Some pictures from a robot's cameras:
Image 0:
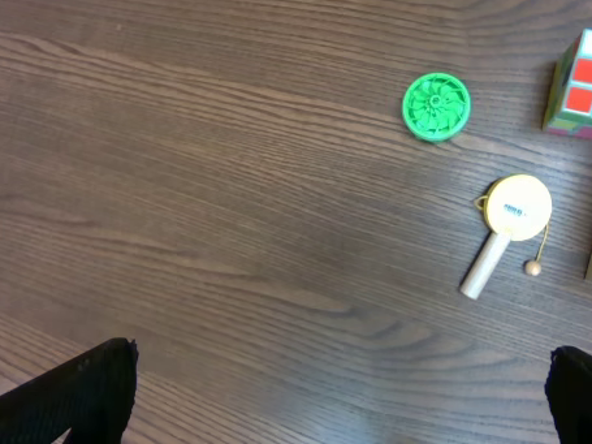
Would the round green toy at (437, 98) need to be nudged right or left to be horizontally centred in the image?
Left
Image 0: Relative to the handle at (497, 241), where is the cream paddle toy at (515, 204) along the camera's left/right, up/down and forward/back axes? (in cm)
Right: 1.2 cm, up: 2.7 cm, back: 0.4 cm
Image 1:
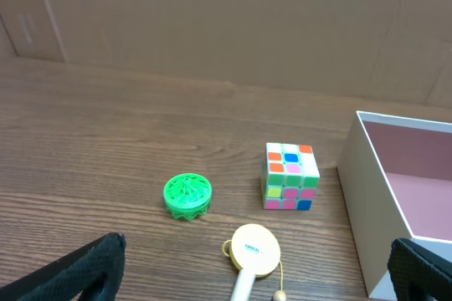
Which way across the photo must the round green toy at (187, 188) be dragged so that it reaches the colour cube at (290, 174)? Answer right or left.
Right
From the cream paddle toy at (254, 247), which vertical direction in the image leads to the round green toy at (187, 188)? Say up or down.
Up
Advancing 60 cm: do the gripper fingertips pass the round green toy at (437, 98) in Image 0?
Yes
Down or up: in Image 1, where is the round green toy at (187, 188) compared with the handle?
Up
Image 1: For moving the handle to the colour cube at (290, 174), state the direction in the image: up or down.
Up
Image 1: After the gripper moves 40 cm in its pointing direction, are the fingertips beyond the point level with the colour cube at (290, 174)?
Yes
